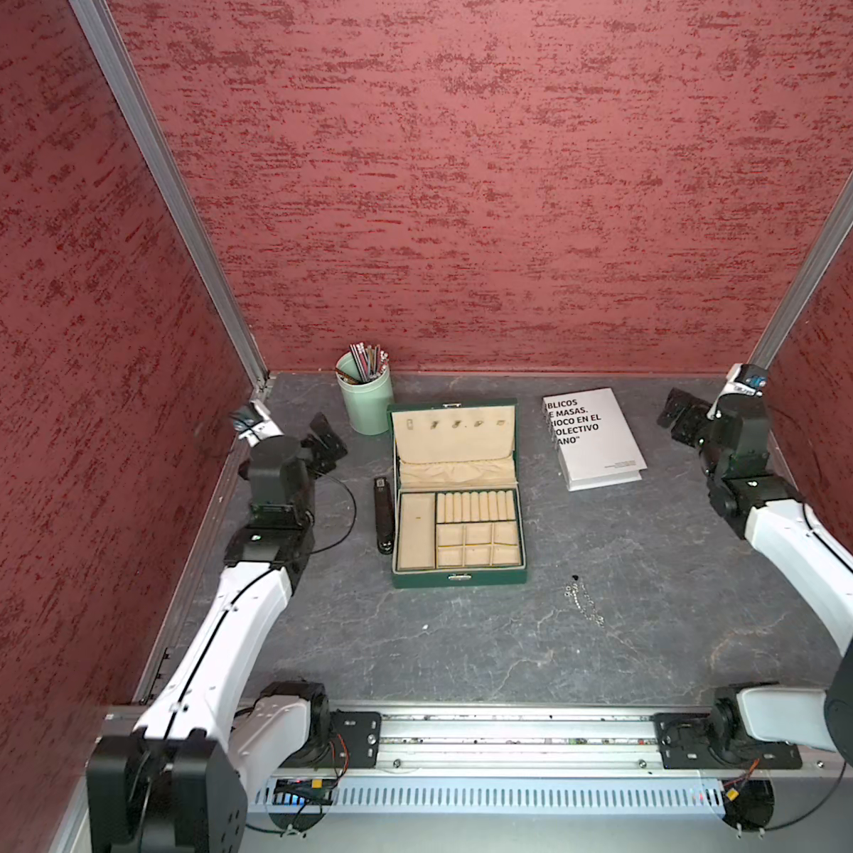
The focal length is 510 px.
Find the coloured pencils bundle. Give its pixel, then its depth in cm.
(370, 361), 105.7 cm
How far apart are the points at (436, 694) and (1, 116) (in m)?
0.938
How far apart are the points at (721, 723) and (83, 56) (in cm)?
126.1
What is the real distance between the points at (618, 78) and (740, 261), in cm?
45.0
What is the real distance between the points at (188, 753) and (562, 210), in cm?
92.4
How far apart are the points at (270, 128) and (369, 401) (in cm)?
49.6
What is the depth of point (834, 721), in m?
0.466
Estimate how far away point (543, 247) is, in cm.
100.6
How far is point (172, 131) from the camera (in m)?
0.851
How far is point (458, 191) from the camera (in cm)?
91.6
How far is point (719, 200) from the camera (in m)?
0.937
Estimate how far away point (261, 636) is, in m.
0.519
